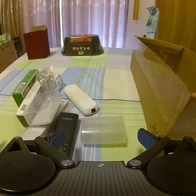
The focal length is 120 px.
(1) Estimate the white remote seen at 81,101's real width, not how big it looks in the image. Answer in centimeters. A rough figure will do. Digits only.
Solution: 4
